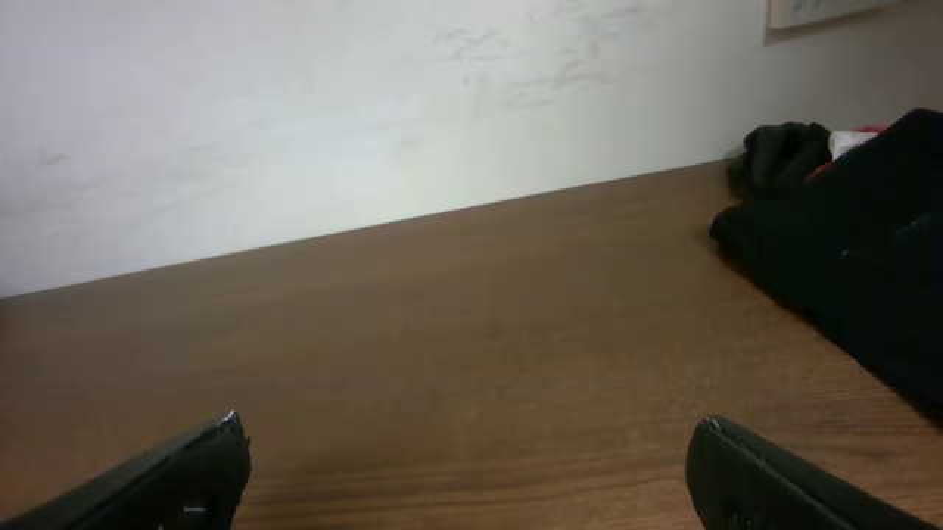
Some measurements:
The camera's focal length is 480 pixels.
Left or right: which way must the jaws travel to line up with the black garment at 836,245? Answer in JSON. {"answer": "right"}
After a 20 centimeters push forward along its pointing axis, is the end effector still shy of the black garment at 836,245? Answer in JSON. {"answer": true}
